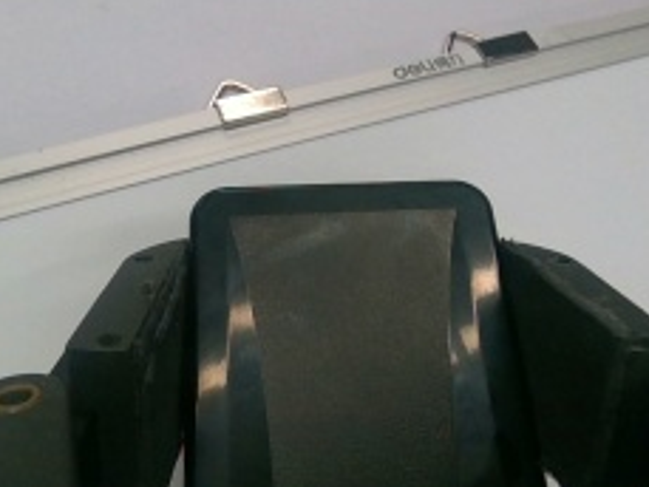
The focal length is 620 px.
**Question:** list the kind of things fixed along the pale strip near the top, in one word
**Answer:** clips

**Question:** Please estimate how far the point at x=491, y=63 lies from the point at x=347, y=394. In millimetres, please.
**Answer:** 134 mm

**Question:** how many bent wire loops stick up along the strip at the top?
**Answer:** two of them

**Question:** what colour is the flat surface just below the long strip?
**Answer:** it's a pale greyish white.

